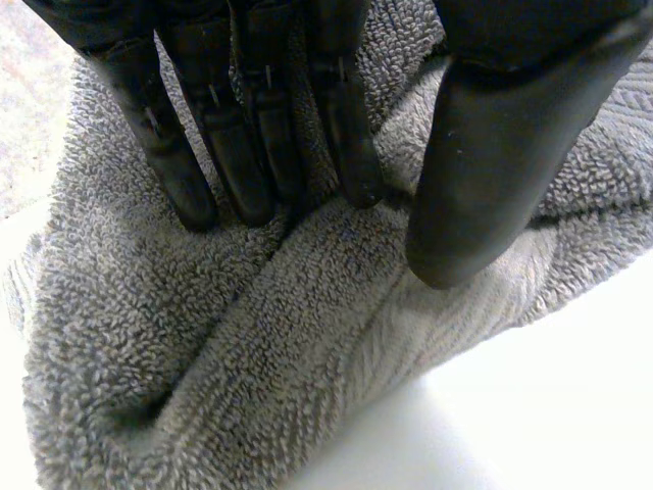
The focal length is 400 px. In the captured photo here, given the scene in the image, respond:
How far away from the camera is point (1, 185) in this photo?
1.691ft

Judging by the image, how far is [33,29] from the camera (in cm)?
49.5

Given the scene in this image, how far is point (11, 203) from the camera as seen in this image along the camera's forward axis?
52.7cm

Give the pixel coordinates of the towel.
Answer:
(255, 366)

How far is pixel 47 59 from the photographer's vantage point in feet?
1.68

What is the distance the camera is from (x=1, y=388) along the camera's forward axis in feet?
0.69

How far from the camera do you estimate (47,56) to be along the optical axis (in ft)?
1.67

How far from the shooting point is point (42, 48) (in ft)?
1.66
